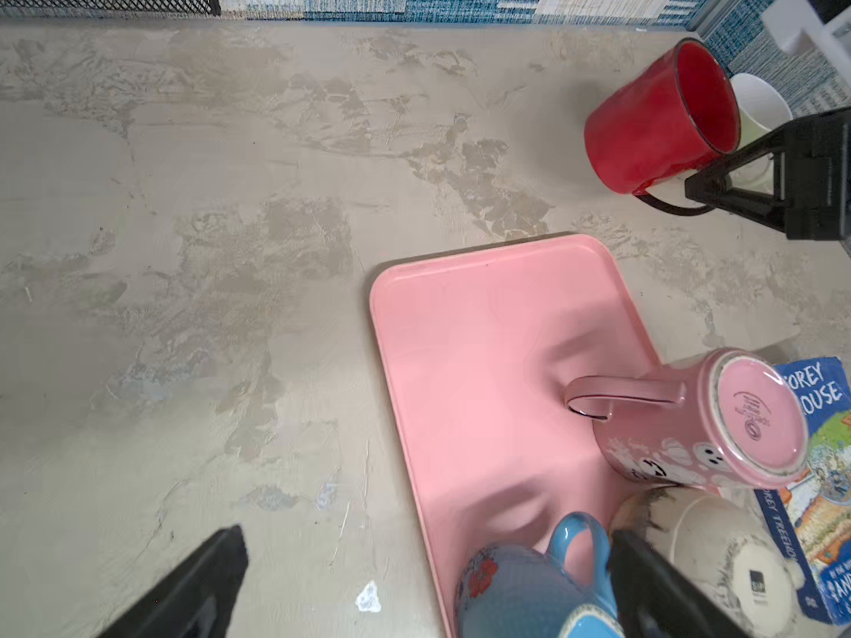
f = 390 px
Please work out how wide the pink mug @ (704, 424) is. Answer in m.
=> About 0.081 meters.
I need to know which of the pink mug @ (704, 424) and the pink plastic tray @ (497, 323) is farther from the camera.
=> The pink plastic tray.
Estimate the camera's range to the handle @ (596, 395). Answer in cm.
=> About 30.8 centimeters.
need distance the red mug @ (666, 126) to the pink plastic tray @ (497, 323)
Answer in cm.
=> About 20.5 centimeters.
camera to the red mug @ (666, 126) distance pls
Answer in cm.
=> About 31.1 centimeters.
